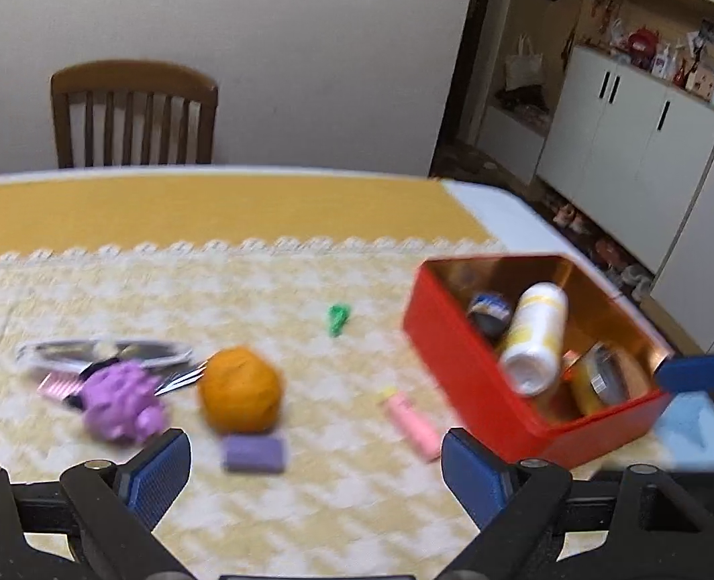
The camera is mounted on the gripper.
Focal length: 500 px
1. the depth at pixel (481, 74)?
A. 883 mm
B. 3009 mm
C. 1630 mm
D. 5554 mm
B.
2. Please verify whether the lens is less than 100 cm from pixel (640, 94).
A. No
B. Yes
A.
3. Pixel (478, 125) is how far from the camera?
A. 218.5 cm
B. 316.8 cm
B.
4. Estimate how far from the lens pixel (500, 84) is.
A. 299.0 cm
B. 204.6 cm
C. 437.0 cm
A.
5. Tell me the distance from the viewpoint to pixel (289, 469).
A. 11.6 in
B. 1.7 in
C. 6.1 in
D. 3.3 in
A.
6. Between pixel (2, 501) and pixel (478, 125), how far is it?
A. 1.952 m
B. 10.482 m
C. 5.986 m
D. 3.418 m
D.
